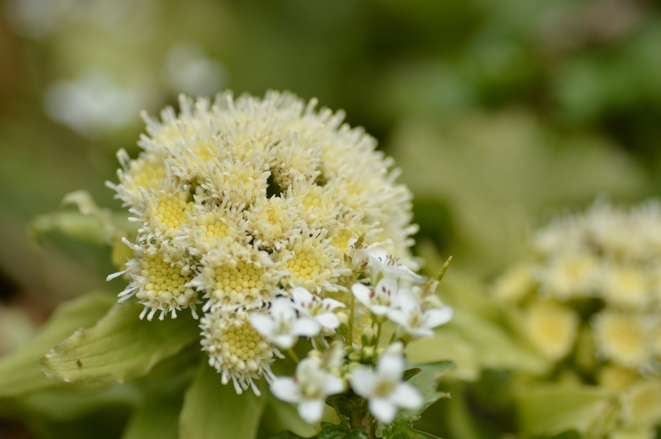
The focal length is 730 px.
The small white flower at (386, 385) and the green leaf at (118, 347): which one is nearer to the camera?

The small white flower

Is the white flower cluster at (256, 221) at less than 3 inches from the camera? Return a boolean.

False

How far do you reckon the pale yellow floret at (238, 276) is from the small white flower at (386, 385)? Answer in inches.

1.0 inches

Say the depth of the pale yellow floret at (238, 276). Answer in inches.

3.6 inches

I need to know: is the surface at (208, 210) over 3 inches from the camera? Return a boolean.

True

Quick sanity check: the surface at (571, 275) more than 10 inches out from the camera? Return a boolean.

False

